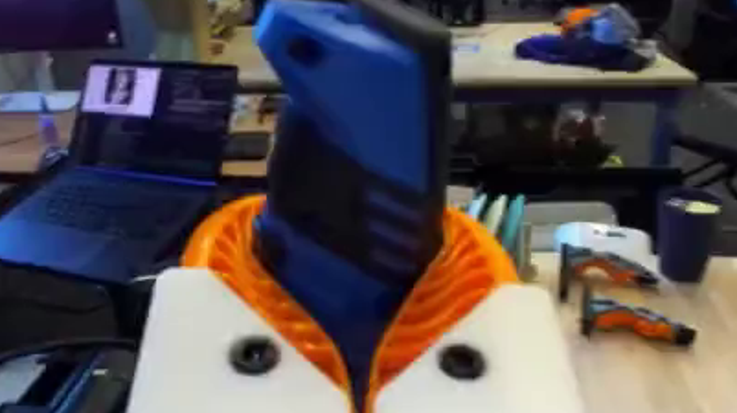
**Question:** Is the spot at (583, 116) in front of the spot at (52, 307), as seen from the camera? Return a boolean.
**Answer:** false

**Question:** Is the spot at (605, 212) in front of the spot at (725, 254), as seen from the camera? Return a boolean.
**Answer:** true

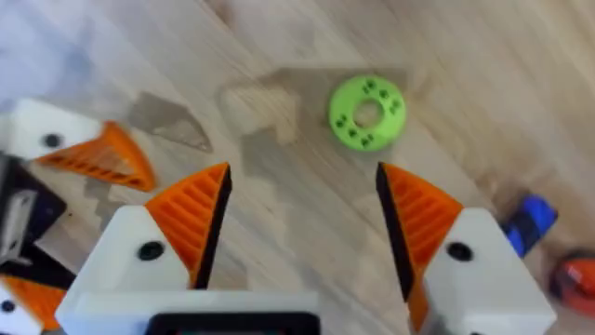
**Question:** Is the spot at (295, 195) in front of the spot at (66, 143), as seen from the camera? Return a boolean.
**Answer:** false

